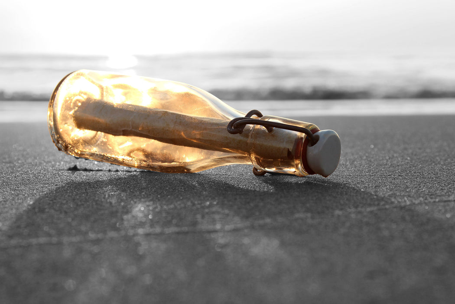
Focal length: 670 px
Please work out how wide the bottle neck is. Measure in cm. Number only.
3.0
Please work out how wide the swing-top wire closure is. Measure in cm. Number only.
3.3
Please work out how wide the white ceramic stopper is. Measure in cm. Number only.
2.4
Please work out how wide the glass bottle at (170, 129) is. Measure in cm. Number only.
5.3
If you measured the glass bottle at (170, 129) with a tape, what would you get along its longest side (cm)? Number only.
17.8
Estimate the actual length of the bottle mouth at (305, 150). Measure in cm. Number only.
2.3
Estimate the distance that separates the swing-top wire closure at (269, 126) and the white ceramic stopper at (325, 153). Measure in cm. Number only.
3.4
